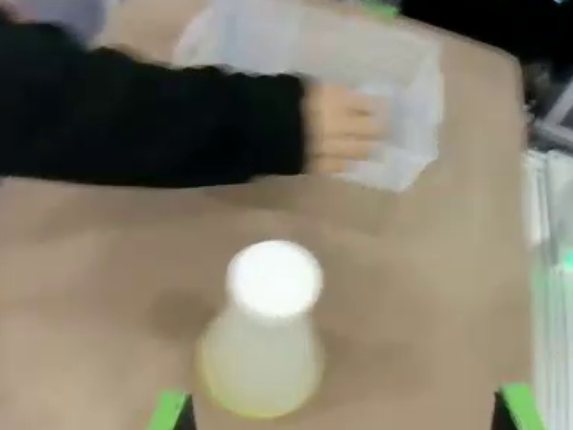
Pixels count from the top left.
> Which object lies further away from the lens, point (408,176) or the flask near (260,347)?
point (408,176)
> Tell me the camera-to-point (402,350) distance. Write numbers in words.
forty-eight centimetres
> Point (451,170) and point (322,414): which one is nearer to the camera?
point (322,414)
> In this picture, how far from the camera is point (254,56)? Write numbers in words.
sixty-eight centimetres
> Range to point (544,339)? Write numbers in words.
sixty-five centimetres
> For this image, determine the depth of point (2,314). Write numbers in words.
forty-five centimetres
